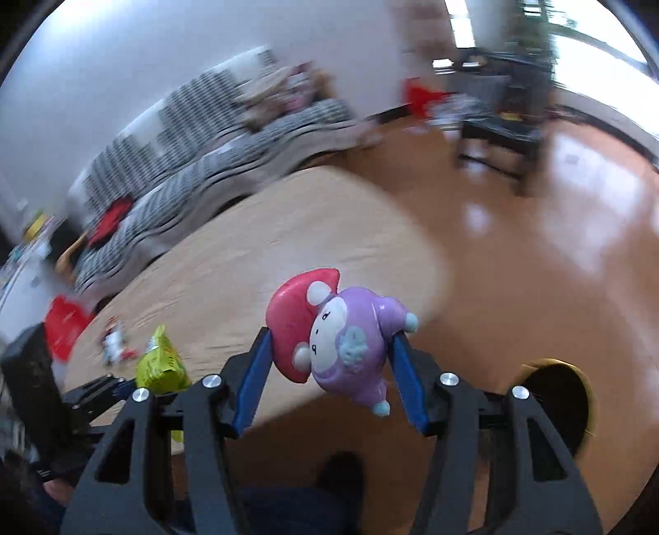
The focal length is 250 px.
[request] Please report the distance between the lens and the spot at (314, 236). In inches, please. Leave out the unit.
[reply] 17.6
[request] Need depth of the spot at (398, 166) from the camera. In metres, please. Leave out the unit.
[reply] 1.325
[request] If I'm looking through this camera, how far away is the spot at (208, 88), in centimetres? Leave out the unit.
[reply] 104.8
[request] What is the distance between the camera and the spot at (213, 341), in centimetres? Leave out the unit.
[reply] 36.7
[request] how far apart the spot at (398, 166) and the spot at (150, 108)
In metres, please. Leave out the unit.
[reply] 1.540
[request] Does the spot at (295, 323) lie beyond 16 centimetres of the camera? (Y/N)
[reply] N
